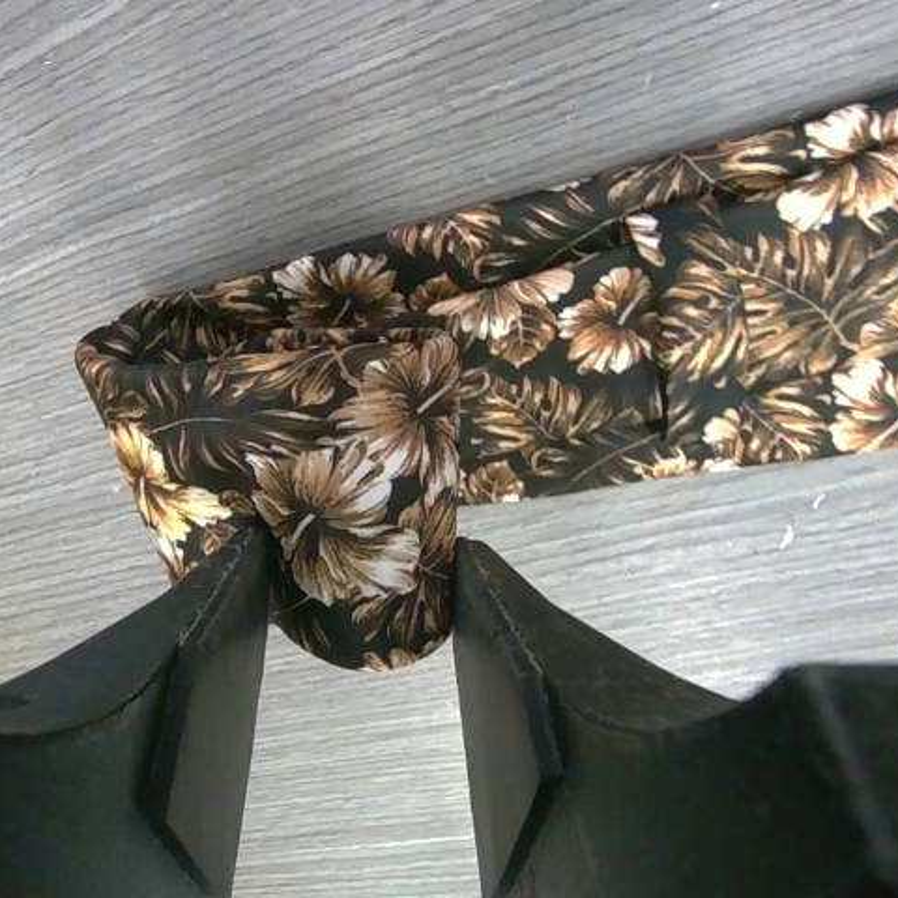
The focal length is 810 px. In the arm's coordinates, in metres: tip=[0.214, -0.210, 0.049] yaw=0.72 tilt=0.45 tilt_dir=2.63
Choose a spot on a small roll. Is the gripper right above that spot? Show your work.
Small roll: pixel (354, 506)
Where the gripper would land: (357, 550)
Offset right in the picture ≈ 0.003 m
Offset up in the picture ≈ 0.019 m
Picture right, in the arm's axes = (cos(yaw), sin(yaw)) = (cos(0.72), sin(0.72)) = (0.752, 0.659)
Picture up, in the arm's axes = (-sin(yaw), cos(yaw)) = (-0.659, 0.752)
Move = offset right × picture right + offset up × picture up = 0.003 × (0.752, 0.659) + 0.019 × (-0.659, 0.752) = (-0.010, 0.016) m
Target = tip + move = (0.214, -0.210) + (-0.010, 0.016) = (0.204, -0.194) m
Distance to move = √((-0.010)² + 0.016²) = 0.019 m
Lined up (within 0.02 m)? 0.019 < 0.02, so yes
